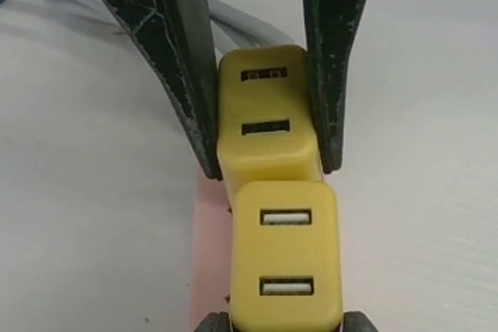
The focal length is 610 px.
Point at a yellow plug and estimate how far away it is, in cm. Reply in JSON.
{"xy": [285, 262], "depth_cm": 14.2}
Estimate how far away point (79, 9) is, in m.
0.309
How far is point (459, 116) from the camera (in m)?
0.271
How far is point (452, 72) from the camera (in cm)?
28.5
